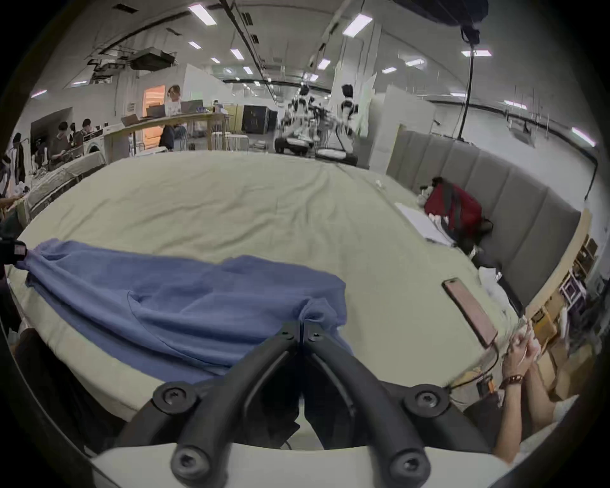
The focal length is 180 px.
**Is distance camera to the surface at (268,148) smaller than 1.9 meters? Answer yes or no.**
no

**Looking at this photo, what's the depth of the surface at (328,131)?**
Close to 3207 millimeters.

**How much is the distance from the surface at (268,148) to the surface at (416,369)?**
Around 4520 millimeters, point to point.

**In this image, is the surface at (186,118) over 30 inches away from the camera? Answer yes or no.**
yes

